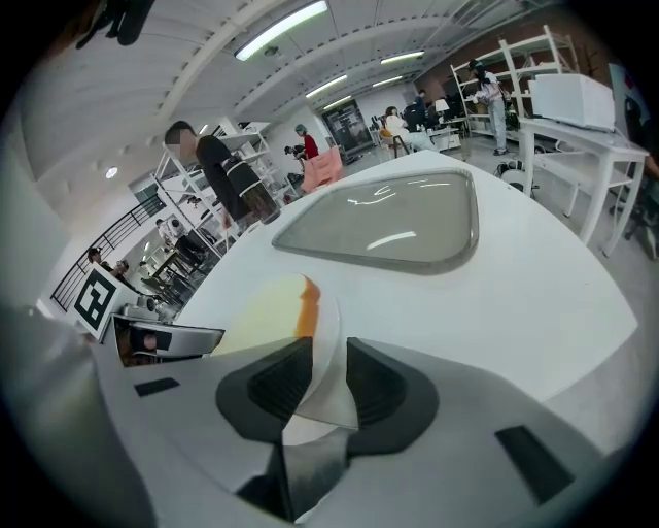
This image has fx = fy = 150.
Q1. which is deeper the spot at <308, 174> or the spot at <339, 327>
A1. spot at <308, 174>

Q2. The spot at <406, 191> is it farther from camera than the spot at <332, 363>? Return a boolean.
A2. true

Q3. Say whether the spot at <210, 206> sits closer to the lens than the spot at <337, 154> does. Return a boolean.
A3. true

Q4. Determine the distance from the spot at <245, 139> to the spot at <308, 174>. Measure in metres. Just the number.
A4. 1.60

